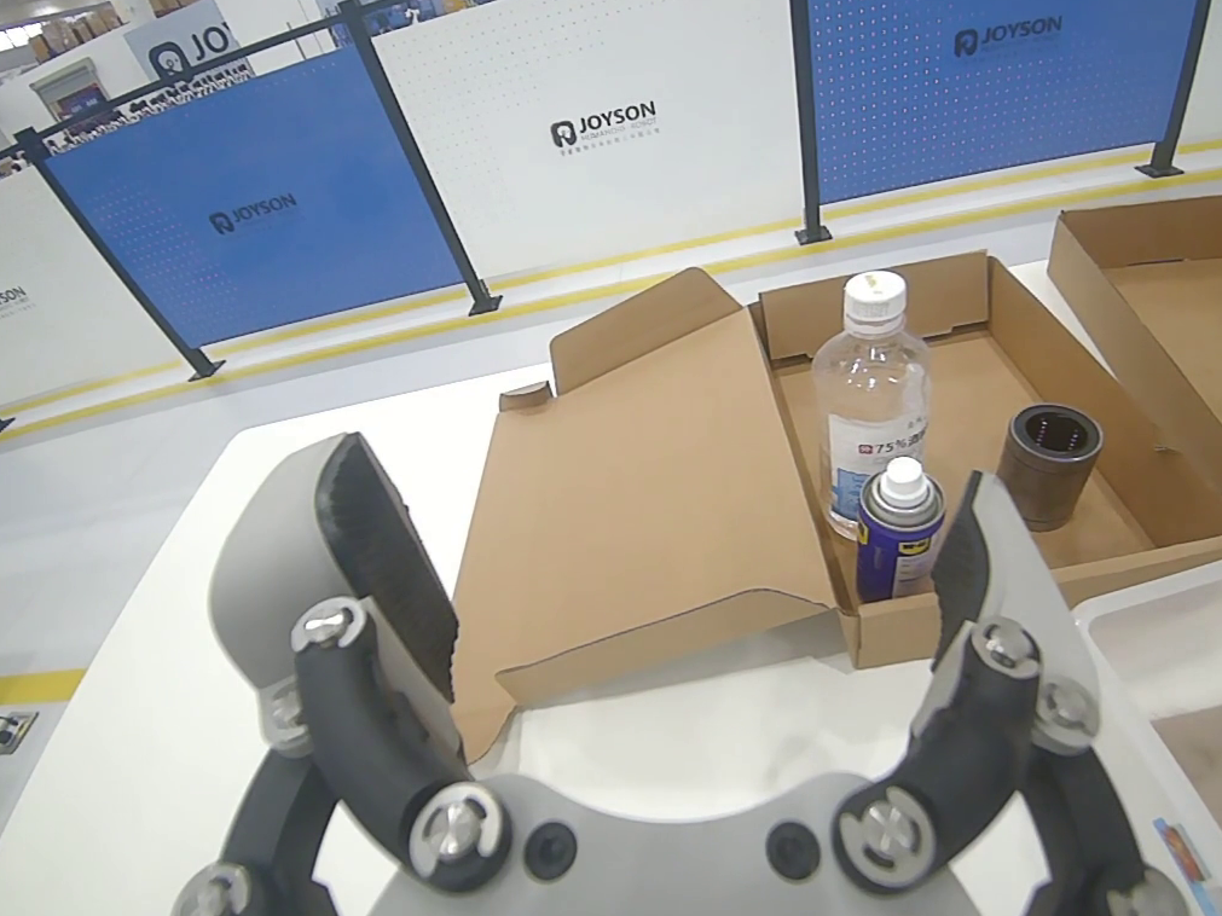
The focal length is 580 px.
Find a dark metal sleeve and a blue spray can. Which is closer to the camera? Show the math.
Dark metal sleeve: pixel (1050, 459), depth ≈ 33.2 cm
Blue spray can: pixel (896, 533), depth ≈ 29.7 cm
Depths: 29.7 < 33.2
Closer: blue spray can
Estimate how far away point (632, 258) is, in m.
2.501
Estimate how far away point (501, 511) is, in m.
0.479
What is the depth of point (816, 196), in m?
2.338
